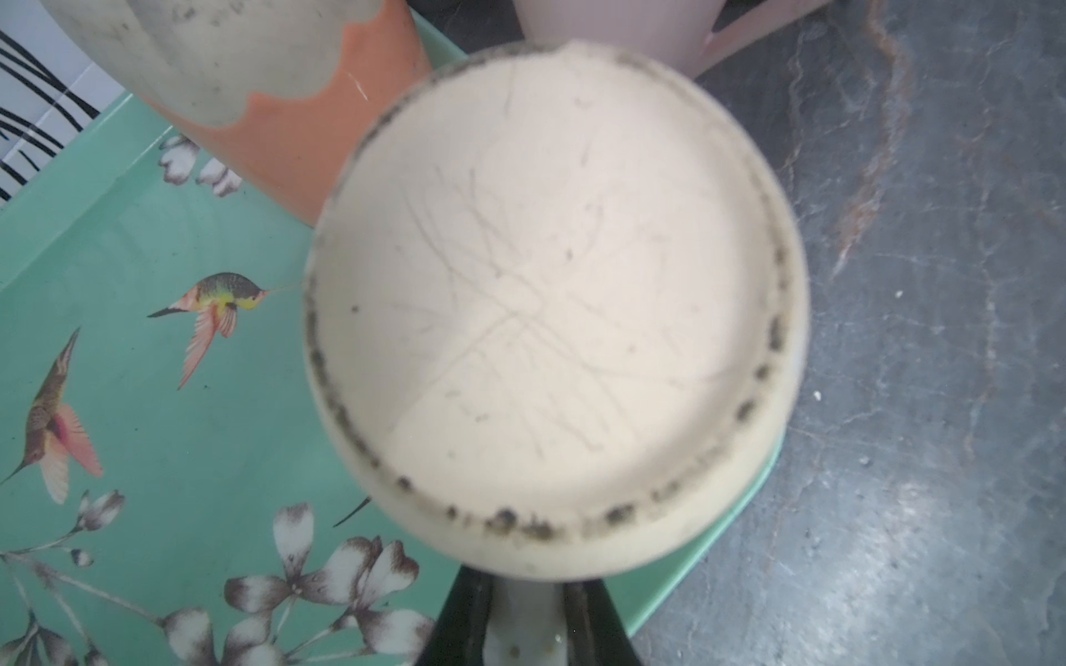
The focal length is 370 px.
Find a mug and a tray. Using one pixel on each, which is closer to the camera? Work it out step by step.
Mug: pixel (557, 306), depth: about 5.3 cm
Tray: pixel (146, 574), depth: about 14.9 cm
Comparison: 5.3 < 14.9
Closer: mug
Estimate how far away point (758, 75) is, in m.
0.159
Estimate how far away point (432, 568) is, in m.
0.136
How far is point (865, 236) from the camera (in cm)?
14.1
